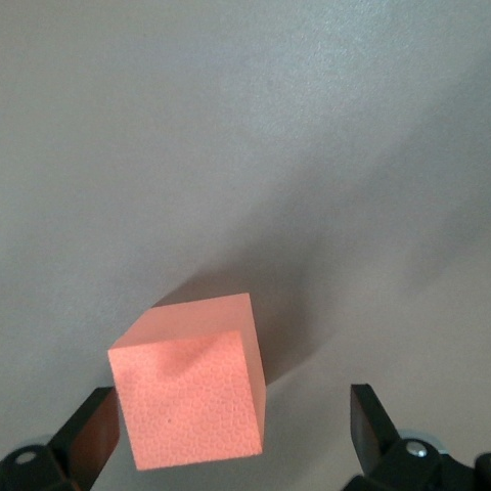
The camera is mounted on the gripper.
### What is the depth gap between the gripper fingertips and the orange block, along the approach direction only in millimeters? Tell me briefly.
7 mm in the pointing direction.

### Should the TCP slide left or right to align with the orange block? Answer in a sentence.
The answer is left.

